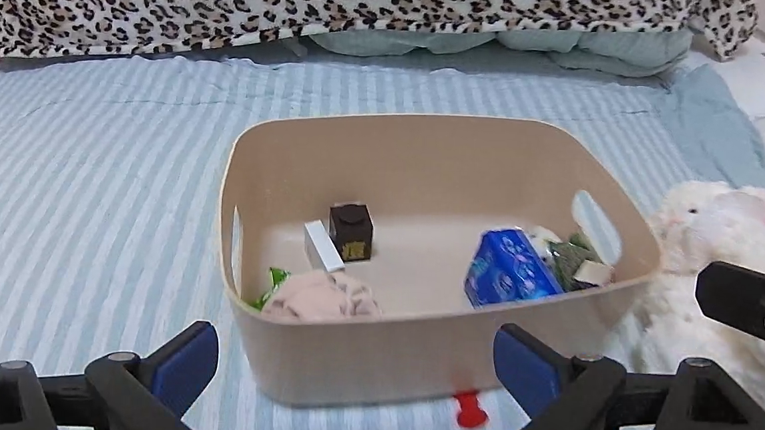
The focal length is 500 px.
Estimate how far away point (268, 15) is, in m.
0.650
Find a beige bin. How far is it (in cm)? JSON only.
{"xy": [424, 357], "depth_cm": 27.9}
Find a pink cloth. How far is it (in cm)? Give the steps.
Position in the image: (324, 298)
Endpoints: (272, 296), (372, 296)
Size in pixels = 372 - 272 = 100 px
True size ≈ 6.8 cm
Depth = focal length · true size / size in pixels = 500 · 6.8 / 100 = 34.0 cm
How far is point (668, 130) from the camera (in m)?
0.649
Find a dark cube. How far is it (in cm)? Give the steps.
Position in the image: (352, 232)
Endpoints: (347, 203), (355, 262)
Size in pixels = √((355 - 347)² + (262 - 203)²) = 60 px
True size ≈ 5.1 cm
Depth = focal length · true size / size in pixels = 500 · 5.1 / 60 = 42.5 cm
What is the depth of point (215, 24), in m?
0.651
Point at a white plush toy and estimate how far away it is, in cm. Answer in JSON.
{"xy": [711, 244], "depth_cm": 32.9}
